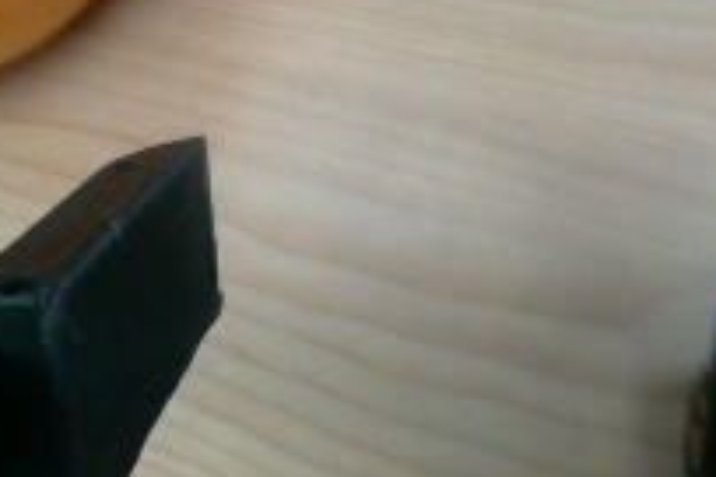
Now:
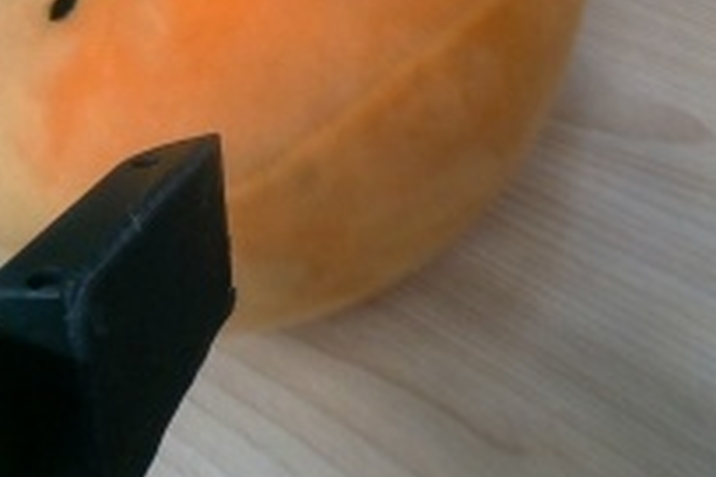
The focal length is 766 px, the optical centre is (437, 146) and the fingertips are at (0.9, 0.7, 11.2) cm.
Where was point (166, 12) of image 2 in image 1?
out of view
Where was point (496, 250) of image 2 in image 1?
[148, 17]
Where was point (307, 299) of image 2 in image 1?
out of view
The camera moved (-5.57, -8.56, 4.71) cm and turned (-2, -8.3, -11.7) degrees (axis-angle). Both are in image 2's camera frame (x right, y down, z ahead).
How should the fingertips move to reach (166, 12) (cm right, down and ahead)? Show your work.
Same point in image 1: out of view, so can't triangulate
Depth by eye ≈ 11.5 cm
Right of the camera = (x − centre x) × depth ÷ focal length = (166 − 437) × 11.5 ÷ 766 = -4.1 cm
Down from the camera = (y − centre y) × depth ÷ focal length = (12 − 146) × 11.5 ÷ 766 = -2.0 cm
From the fingertips = (right, down, depth) − fingertips = (-4.1, -2.0, 11.5) − (0.9, 0.7, 11.2) = (-5.0, -2.7, 0.3) cm
Would the fingertips close on that exact spot? no
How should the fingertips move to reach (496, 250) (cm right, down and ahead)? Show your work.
Same point in image 1: (148, 17)
Lens distortion: small
With the camera's turn undone = (148, 17) rotated by (2, 8.3, 11.7) degrees = (300, -48)
Shift in y = -48 − 250 = -298 px
Pixels from centre = -48 − 146 = -194 px
Depth = (focal length × move down − pixels from centre × move ahead) ÷ shift = (766 × (-8.56) − (-194) × 4.71) ÷ (-298) = (-6556.96 − (-913.74)) ÷ (-298) = -5643.22 ÷ (-298) = 18.9 cm
Right of the camera = (x − centre x) × depth ÷ focal length = (496 − 437) × 18.9 ÷ 766 = 1.5 cm
Down from the camera = (y − centre y) × depth ÷ focal length = (250 − 146) × 18.9 ÷ 766 = 2.6 cm
From the fingertips = (right, down, depth) − fingertips = (1.5, 2.6, 18.9) − (0.9, 0.7, 11.2) = (0.6, 1.9, 7.7) cm
Would the fingertips close on that exact spot? no
